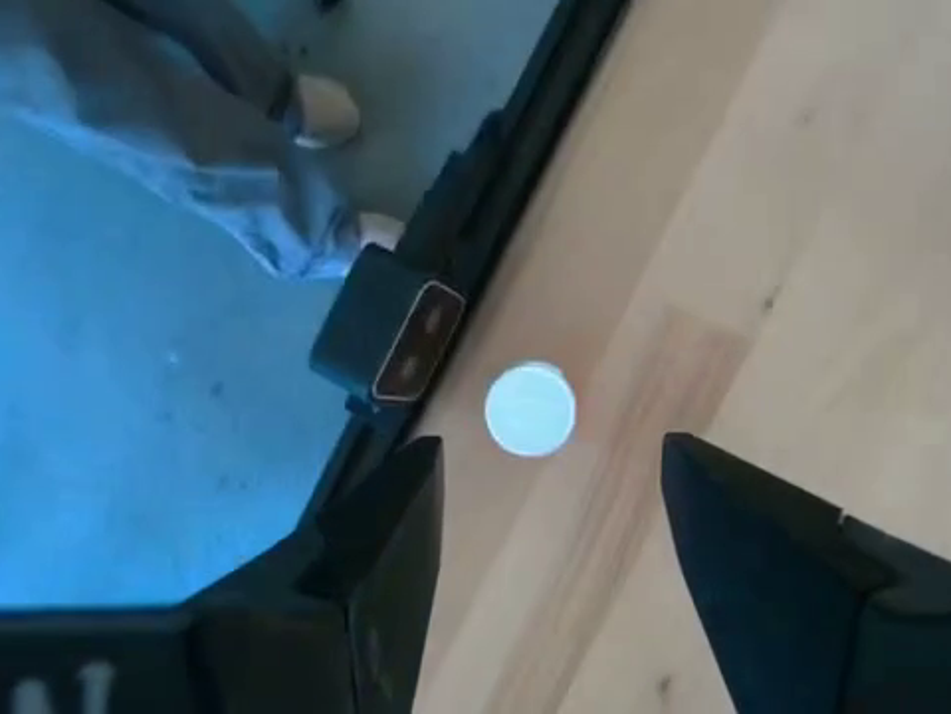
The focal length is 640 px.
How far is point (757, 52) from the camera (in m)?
0.24
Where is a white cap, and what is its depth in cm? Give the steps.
Pixel: (531, 405)
Opposite edges: (530, 361), (530, 457)
Size in the image = 457 - 361 = 96 px
Real size ~ 2.8 cm
Distance = focal length * real size / size in the image = 640 * 2.8 / 96 = 18.7 cm
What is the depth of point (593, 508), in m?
0.24
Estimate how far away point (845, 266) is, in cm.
22.9
